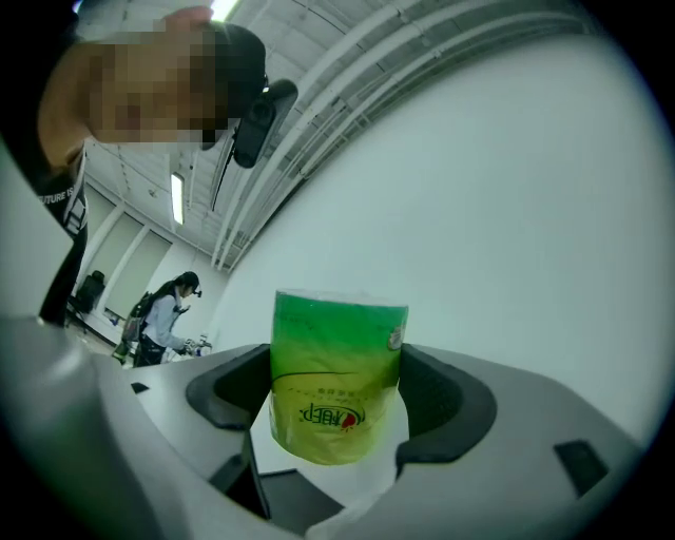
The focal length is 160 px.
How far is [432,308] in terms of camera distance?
0.165 m

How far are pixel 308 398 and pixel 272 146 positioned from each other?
1731 millimetres

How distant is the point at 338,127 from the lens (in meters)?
0.971

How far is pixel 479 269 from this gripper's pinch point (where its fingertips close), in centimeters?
17.8

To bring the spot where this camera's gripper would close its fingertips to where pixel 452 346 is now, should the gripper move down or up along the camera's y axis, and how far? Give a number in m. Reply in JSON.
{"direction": "down", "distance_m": 0.026}

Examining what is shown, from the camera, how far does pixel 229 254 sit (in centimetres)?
287.2

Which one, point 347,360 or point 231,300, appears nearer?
point 347,360

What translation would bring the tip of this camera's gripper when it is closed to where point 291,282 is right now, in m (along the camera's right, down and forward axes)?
(-0.132, -0.008, 0.382)

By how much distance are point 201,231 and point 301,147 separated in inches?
111.35

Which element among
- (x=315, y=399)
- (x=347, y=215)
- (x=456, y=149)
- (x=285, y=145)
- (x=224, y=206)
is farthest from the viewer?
(x=224, y=206)

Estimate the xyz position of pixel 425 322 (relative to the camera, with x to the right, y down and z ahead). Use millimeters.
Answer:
(103, 63, 164)

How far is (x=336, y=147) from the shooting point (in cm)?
107.5

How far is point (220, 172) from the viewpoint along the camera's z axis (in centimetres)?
148.8

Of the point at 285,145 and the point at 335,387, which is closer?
the point at 335,387

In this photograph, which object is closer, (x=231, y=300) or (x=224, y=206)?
(x=231, y=300)

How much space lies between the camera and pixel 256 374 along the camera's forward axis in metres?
0.066

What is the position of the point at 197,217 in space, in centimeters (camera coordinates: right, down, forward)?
(-252.6, -91.5, 230.7)

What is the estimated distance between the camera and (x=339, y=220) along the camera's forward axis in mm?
450

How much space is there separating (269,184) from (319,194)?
1.007m

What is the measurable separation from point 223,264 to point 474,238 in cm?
397.2

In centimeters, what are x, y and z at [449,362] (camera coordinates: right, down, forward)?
(4.5, 3.7, 5.0)

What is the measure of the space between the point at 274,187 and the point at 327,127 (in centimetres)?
79.1

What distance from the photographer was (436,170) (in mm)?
255

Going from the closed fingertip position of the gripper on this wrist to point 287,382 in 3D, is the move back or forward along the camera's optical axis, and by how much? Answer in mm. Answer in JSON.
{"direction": "back", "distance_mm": 41}

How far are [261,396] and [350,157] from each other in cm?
94.3

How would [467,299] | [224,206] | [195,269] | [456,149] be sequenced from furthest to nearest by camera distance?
[195,269], [224,206], [456,149], [467,299]

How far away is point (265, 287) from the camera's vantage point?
2.240 feet
